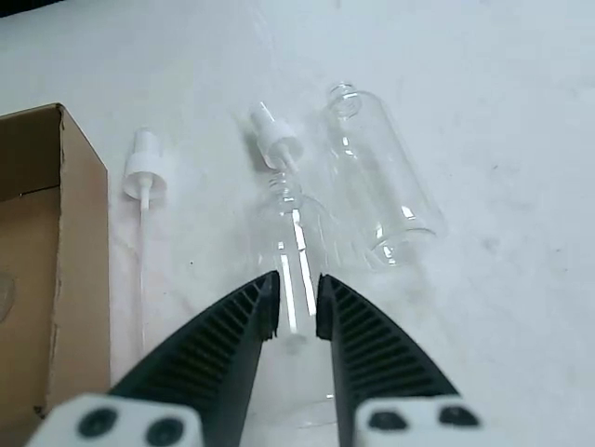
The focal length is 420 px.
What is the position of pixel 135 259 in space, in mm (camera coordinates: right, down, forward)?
(-90, 19, 222)

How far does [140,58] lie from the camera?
12.60 inches

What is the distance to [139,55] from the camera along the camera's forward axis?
1.056 ft

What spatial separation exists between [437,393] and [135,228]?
0.20 m

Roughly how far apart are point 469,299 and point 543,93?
15.9cm

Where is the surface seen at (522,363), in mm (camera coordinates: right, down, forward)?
(94, 61, 183)

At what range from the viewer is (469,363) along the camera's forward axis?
0.603ft

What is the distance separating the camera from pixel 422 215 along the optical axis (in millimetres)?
226

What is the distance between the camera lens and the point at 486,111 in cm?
26.6

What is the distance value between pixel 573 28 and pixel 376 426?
346mm

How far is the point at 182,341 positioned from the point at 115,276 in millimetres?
137

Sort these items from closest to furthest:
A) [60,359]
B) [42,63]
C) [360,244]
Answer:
[60,359] < [360,244] < [42,63]

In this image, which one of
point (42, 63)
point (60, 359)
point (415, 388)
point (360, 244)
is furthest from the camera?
point (42, 63)

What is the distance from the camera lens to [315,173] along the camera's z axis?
0.24 metres

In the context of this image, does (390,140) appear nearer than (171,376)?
No

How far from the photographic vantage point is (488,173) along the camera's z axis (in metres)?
0.24

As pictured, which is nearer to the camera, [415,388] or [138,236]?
[415,388]

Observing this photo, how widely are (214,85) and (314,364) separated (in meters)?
0.20

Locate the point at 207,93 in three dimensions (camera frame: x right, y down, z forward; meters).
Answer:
(-0.068, -0.090, 0.291)

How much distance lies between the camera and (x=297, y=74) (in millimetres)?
296

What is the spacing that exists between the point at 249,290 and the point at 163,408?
0.176 ft

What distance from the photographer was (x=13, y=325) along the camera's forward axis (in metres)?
0.21
